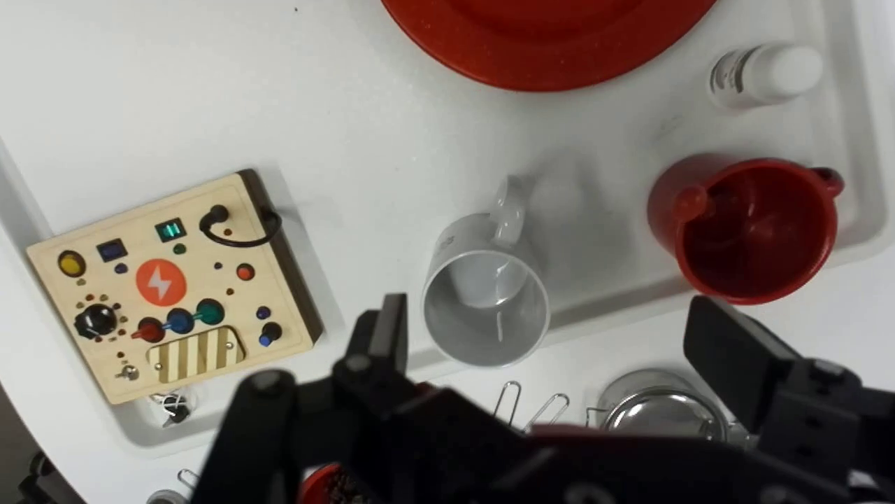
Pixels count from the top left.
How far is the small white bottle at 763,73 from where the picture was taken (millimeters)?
Roughly 297 mm.
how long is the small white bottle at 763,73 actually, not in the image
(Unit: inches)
Probably 2.9 in.
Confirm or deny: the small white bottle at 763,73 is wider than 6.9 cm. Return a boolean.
False
